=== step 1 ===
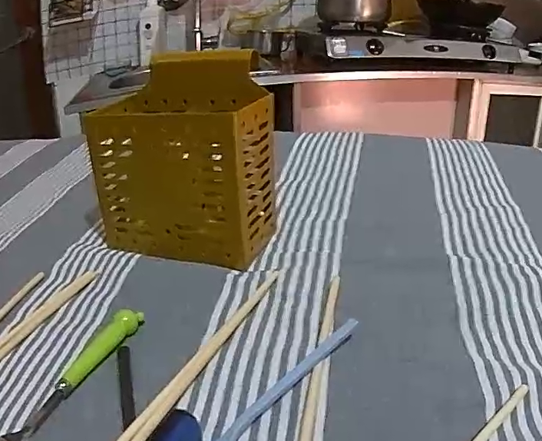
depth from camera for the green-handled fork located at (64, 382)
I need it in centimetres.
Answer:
27.2
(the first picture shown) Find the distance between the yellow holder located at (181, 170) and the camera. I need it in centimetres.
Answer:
36.9
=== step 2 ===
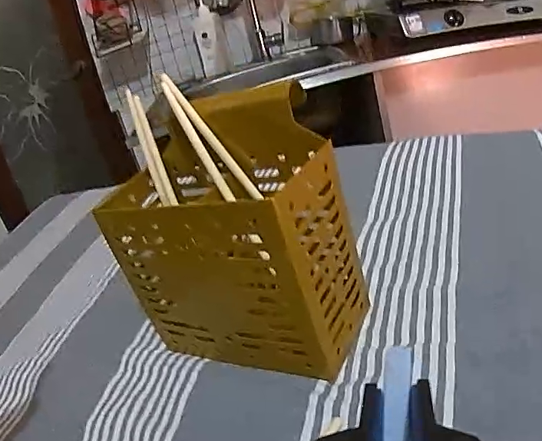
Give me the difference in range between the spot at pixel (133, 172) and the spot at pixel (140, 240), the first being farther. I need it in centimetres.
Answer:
147.4
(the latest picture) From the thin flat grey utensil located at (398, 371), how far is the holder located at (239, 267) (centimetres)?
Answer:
15.7
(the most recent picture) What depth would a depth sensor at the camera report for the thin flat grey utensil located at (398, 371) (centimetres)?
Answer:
11.9
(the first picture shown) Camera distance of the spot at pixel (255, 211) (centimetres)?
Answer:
39.2
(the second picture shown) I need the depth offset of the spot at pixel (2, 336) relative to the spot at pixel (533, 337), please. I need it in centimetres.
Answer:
22.1
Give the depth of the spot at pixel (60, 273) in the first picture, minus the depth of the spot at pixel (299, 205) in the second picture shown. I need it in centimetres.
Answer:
15.1
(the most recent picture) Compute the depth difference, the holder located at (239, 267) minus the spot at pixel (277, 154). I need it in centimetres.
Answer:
-4.3
